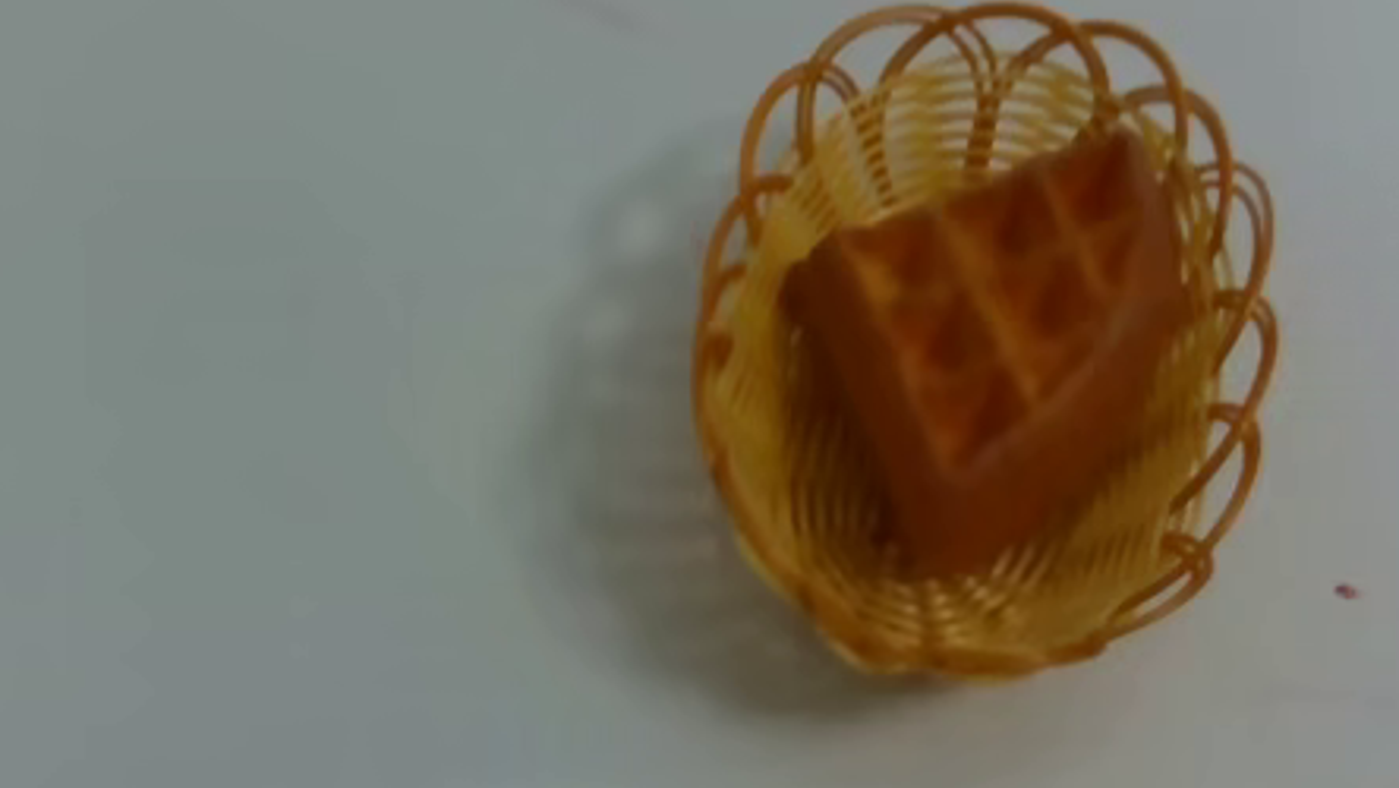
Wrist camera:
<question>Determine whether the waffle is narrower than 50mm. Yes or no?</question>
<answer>no</answer>
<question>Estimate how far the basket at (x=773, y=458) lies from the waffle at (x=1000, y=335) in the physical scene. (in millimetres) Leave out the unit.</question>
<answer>52</answer>
